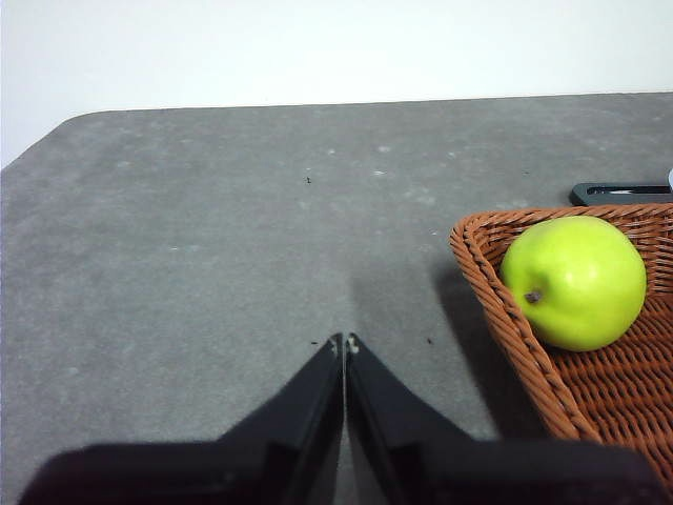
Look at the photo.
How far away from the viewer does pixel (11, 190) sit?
I'd say 48.9 centimetres.
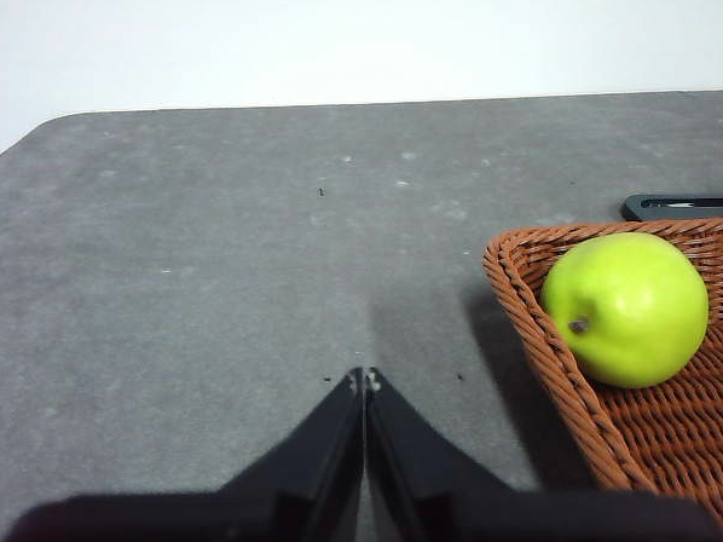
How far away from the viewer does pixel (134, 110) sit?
I'd say 71.7 centimetres.
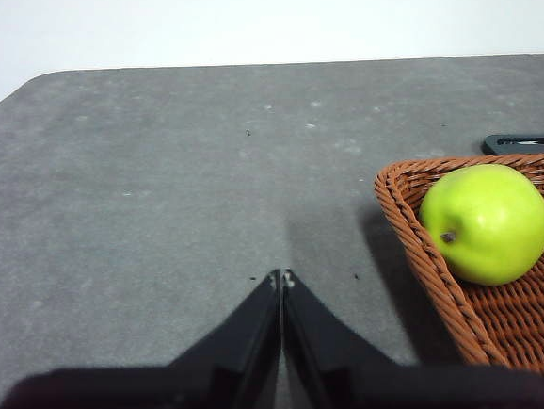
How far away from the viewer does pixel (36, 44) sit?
I'd say 68.4 centimetres.
